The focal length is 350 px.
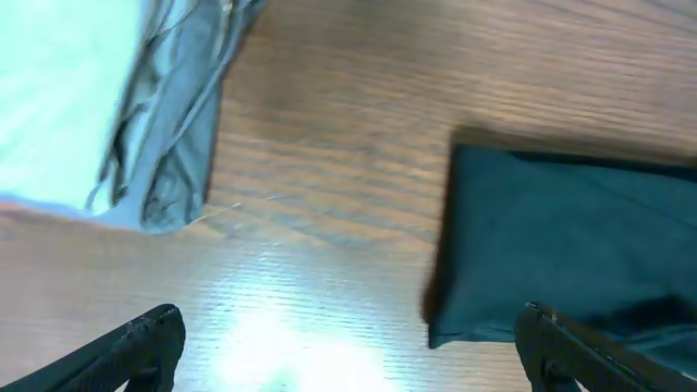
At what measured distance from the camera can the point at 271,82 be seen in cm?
24.6

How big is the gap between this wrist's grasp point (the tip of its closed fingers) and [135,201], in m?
0.161

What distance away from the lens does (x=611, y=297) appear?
0.285m

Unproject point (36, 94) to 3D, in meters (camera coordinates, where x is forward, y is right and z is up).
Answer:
(0.167, -0.150, 0.049)

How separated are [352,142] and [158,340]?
0.192 m

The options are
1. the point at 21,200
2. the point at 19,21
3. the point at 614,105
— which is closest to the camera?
the point at 19,21

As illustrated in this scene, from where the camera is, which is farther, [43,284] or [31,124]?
[43,284]

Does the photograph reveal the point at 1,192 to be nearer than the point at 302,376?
Yes

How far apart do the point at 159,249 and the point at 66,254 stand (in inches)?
2.34

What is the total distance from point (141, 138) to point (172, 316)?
0.431ft

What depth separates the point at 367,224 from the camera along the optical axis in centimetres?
25.8

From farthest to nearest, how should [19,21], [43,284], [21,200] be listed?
[43,284], [21,200], [19,21]

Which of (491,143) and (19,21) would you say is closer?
(19,21)

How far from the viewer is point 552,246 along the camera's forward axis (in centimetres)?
27.7

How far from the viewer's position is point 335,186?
0.254 meters

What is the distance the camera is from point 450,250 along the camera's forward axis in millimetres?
266

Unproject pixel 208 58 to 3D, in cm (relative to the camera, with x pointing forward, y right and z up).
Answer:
(20.8, -8.4, 8.2)

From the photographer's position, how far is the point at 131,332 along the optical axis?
0.244 ft

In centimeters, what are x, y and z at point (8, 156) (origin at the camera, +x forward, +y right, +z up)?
(17.3, -16.9, 2.0)

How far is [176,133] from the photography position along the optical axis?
0.685 ft

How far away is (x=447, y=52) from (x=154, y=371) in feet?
0.848

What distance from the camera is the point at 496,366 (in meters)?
0.275

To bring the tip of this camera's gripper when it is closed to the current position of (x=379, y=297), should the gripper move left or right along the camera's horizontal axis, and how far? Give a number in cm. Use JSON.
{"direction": "right", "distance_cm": 2.2}

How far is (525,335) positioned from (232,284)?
20.5 cm

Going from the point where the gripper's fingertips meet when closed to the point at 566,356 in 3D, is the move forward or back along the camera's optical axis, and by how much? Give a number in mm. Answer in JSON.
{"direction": "back", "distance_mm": 21}

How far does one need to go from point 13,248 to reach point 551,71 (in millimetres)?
401

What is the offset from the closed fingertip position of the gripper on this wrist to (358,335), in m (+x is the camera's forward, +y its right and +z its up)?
(0.166, 0.006, -0.069)
